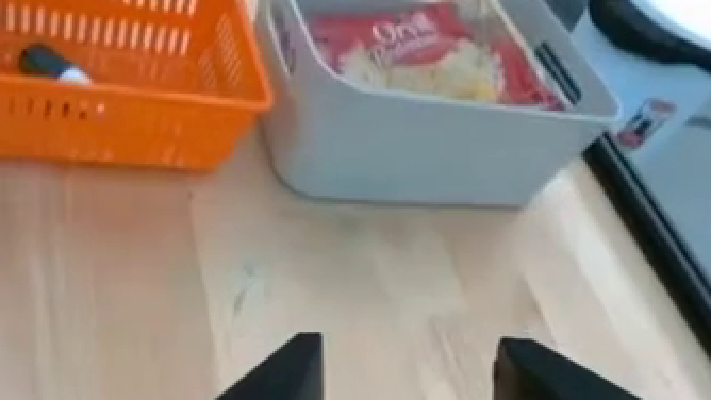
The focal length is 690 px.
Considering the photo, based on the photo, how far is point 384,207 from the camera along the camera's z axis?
38.3 centimetres

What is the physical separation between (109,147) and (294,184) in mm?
94

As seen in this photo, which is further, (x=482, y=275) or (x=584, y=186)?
(x=584, y=186)

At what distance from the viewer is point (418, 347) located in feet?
1.065

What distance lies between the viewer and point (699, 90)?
5.541 feet

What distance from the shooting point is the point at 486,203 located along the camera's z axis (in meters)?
0.415

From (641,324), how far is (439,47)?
201 millimetres

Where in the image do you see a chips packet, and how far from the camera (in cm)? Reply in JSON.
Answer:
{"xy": [426, 52], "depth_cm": 40.5}

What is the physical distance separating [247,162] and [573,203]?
0.224 meters

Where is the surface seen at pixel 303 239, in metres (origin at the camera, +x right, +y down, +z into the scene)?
(-0.026, 0.020, 0.343)

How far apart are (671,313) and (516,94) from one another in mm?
165

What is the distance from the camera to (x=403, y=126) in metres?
0.336

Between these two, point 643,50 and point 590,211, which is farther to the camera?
point 643,50

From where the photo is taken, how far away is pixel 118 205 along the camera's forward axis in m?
0.312

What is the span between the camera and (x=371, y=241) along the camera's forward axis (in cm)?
36.2

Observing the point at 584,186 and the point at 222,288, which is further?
the point at 584,186

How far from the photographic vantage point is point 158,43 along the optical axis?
387 mm

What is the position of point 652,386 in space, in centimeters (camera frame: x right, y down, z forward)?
(16.1, 10.1, 37.0)
